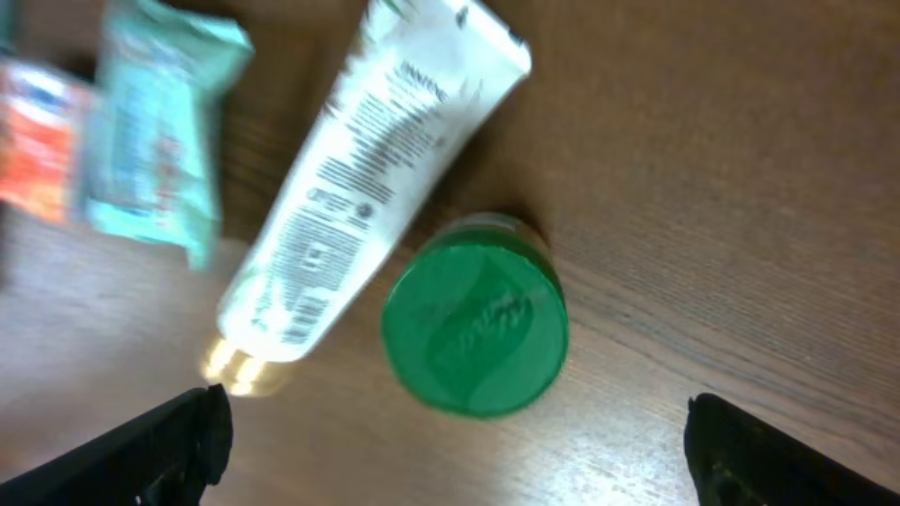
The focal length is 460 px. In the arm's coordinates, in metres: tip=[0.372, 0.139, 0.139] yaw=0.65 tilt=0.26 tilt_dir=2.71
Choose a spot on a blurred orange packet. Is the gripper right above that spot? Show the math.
Blurred orange packet: pixel (34, 141)
Going straight down, the gripper lands at: (470, 313)
Error right in the image ≈ -0.235 m
Error up in the image ≈ 0.062 m
Image right, in the arm's axes = (cos(yaw), sin(yaw)) = (cos(0.65), sin(0.65)) = (0.796, 0.605)
Image up, in the arm's axes = (-sin(yaw), cos(yaw)) = (-0.605, 0.796)
Move = error right × image right + error up × image up = -0.235 × (0.796, 0.605) + 0.062 × (-0.605, 0.796) = (-0.225, -0.093) m
Goal = tip + move = (0.372, 0.139) + (-0.225, -0.093) = (0.147, 0.046) m
Distance to move = √((-0.225)² + (-0.093)²) = 0.243 m
Lined up (within 0.02 m)? 0.243 ≥ 0.02, so no
